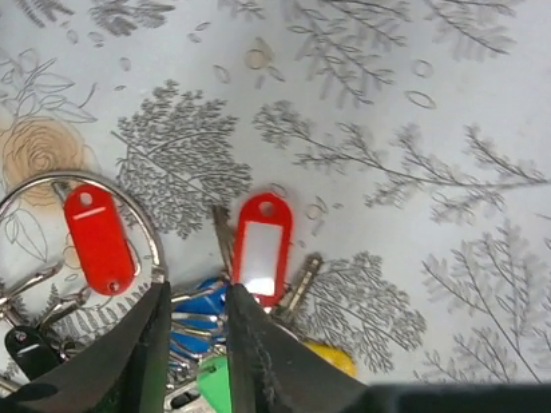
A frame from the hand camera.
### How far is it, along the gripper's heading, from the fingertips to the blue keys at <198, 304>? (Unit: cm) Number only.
3.7

